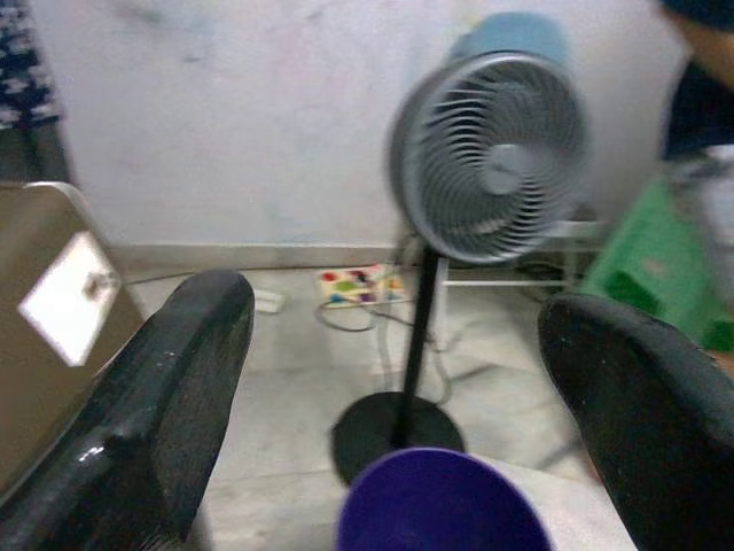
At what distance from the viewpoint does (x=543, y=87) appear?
53.5 centimetres

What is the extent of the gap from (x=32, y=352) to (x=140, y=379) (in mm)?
251

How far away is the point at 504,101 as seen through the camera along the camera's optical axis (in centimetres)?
53.0

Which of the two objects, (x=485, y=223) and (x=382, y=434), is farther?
(x=382, y=434)

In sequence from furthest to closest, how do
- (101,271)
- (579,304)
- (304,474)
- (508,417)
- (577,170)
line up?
(508,417) → (304,474) → (577,170) → (101,271) → (579,304)

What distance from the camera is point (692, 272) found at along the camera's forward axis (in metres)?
0.876

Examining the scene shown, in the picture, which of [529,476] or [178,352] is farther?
[529,476]

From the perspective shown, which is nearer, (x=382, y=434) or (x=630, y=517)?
(x=630, y=517)

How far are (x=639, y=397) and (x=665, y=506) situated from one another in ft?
0.049

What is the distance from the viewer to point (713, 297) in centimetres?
84.6

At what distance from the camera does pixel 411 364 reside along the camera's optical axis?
2.772ft

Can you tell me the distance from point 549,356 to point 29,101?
1.119 metres

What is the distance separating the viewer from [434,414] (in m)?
1.033

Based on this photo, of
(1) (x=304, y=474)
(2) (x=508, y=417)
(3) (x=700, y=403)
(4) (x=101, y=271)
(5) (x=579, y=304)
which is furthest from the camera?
(2) (x=508, y=417)

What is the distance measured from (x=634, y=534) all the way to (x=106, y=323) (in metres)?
0.349

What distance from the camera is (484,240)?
597 mm

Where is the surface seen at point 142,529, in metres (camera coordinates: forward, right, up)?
(0.060, -0.029, -0.032)

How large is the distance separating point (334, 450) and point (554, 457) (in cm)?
47.3

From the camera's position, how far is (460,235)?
1.927 feet

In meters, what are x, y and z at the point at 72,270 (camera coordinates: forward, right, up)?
(0.313, -0.199, 0.004)

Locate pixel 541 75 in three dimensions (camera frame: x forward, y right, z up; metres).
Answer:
(0.528, 0.196, 0.228)

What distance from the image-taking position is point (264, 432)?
0.981m

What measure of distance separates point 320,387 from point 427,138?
728mm
